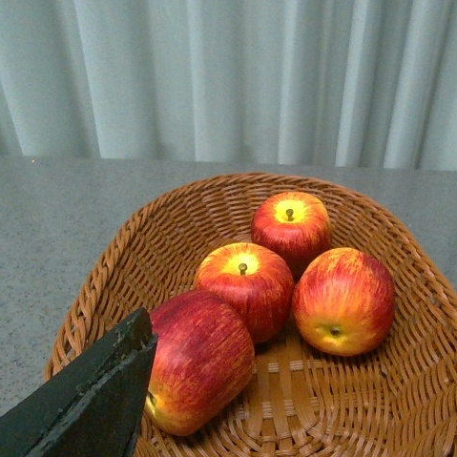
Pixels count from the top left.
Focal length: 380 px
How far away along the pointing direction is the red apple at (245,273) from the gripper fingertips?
5.0in ahead.
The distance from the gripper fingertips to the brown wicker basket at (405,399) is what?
Something like 6.4in.
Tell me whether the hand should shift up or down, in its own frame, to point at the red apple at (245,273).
It's down in the gripper's frame.
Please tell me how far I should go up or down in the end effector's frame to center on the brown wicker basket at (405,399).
Move 5.1in down.
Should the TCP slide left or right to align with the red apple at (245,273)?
Left, as far as I can tell.
